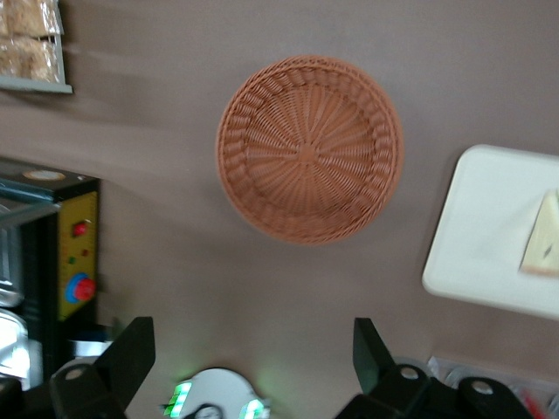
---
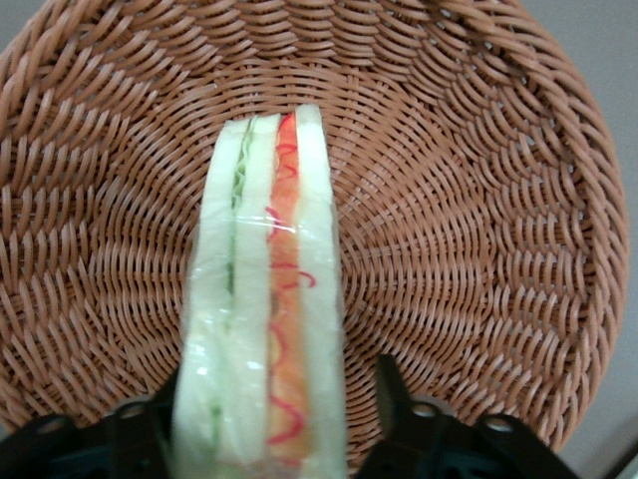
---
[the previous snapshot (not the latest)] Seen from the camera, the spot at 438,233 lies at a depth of 59.1 cm.
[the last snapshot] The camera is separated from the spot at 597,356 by 16.9 cm.
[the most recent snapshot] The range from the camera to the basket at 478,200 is 20.2 cm.
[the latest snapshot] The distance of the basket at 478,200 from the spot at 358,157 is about 6.7 cm.
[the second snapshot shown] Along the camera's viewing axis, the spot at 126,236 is 20.6 cm out.
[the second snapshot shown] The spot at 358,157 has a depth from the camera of 20.0 cm.
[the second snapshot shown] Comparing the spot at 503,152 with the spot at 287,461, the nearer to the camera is the spot at 287,461.
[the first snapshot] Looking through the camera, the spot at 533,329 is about 61.8 cm away.
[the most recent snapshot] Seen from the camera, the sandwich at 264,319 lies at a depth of 13.2 cm.
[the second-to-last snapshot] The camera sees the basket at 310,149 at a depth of 57.1 cm.
